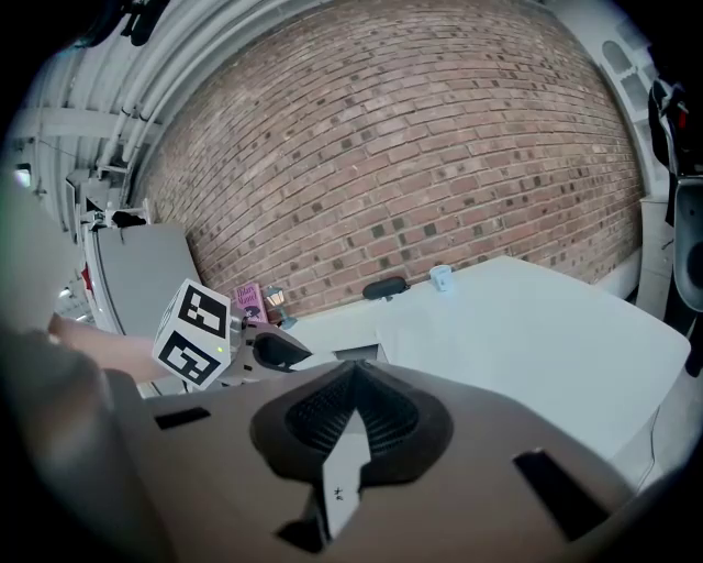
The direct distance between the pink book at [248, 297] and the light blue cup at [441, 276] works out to 824 mm.
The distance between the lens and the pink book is 726 mm.
